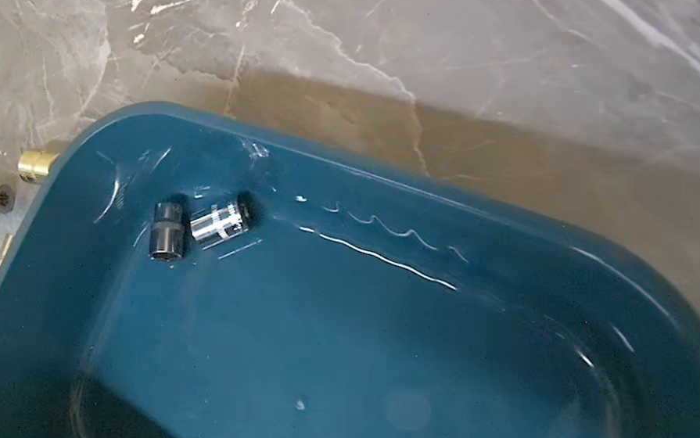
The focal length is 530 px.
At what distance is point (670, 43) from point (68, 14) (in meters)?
0.332

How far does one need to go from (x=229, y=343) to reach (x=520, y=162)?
0.477 feet

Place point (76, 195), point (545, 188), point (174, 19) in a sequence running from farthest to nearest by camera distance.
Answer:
1. point (174, 19)
2. point (545, 188)
3. point (76, 195)

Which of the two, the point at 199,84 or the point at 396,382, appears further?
the point at 199,84

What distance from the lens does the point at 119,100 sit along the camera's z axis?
0.293 metres

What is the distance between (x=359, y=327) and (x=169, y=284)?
0.309 ft

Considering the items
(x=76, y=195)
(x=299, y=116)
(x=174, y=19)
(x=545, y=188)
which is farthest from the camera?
(x=174, y=19)

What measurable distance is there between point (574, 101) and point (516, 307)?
8.6 cm

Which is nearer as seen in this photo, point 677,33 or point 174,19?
point 677,33

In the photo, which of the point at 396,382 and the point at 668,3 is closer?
the point at 396,382

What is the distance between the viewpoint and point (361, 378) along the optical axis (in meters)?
0.225

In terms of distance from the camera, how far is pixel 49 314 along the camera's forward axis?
0.726 ft

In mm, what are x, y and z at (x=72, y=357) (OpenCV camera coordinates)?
(-136, 64, 239)

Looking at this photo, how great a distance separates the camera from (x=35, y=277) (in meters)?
0.210

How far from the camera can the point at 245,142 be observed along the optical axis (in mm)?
201

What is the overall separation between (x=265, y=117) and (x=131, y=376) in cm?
13.8

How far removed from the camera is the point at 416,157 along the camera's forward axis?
9.84 inches

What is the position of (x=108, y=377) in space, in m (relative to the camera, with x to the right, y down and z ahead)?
(-0.118, 0.072, 0.242)

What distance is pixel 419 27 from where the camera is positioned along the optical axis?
26.8 centimetres

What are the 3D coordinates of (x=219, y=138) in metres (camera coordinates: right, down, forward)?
(-0.054, -0.030, 0.207)

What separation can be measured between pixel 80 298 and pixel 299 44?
166 mm

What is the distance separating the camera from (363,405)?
0.222 metres

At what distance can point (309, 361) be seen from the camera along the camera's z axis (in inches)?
9.04
